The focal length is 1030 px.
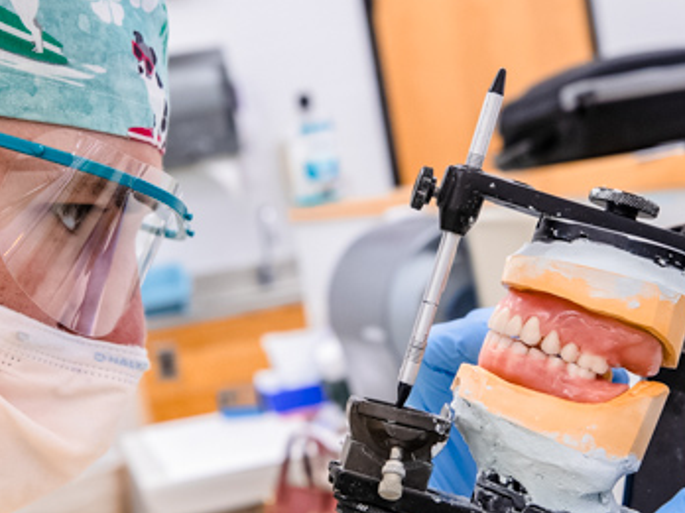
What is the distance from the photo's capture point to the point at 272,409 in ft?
10.2

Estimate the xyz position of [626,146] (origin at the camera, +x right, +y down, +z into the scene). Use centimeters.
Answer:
(55, -21, 212)

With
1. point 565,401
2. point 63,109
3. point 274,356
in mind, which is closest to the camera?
point 565,401

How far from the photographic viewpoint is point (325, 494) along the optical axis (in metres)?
2.45

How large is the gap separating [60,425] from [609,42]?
4684 millimetres

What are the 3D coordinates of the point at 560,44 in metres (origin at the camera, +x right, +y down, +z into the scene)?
(1.03, -1.01, 5.14)

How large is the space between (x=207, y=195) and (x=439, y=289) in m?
3.89

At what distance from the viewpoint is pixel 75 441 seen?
99 centimetres

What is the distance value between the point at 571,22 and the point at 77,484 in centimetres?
318

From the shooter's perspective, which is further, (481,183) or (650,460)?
(650,460)

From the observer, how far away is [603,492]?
82cm

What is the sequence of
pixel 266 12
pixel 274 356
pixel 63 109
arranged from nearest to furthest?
pixel 63 109 < pixel 274 356 < pixel 266 12

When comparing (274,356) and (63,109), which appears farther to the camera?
(274,356)

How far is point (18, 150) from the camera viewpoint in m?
0.91

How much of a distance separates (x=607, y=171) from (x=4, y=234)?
3.18ft

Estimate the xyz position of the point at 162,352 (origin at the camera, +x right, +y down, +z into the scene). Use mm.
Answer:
(-753, 403, 4222)

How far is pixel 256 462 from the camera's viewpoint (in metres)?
2.70

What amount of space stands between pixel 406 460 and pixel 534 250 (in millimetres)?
194

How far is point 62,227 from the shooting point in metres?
0.95

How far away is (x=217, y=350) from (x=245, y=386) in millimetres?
195

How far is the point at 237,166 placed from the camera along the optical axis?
4675mm

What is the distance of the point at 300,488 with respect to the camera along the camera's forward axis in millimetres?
2489
